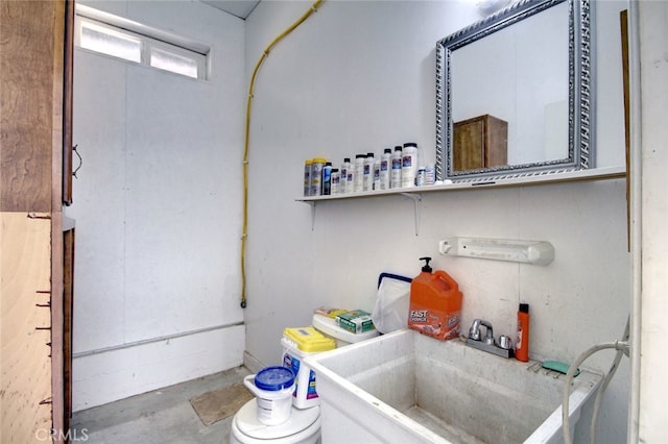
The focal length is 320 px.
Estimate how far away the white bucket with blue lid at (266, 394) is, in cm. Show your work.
Edges: (268, 366), (268, 425)
True size ≈ 23.8 cm
Apparent size = 425 − 366 = 59 px
Distance from the camera = focal length × true size ÷ apparent size = 320 × 23.8 ÷ 59 = 129.1 cm
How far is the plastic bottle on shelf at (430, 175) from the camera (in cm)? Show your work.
Edges: (430, 164), (430, 184)
True size ≈ 8.4 cm
Apparent size = 184 − 164 = 20 px
Distance from the camera = focal length × true size ÷ apparent size = 320 × 8.4 ÷ 20 = 134.4 cm
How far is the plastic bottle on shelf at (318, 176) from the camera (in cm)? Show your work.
Edges: (319, 157), (313, 196)
True size ≈ 22.4 cm
Apparent size = √((319 − 313)² + (196 − 157)²) = 39 px
Distance from the camera = focal length × true size ÷ apparent size = 320 × 22.4 ÷ 39 = 183.8 cm
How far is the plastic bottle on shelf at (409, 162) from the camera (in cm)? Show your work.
Edges: (410, 142), (408, 187)
True size ≈ 19.2 cm
Apparent size = √((410 − 408)² + (187 − 142)²) = 45 px
Distance from the camera = focal length × true size ÷ apparent size = 320 × 19.2 ÷ 45 = 136.5 cm
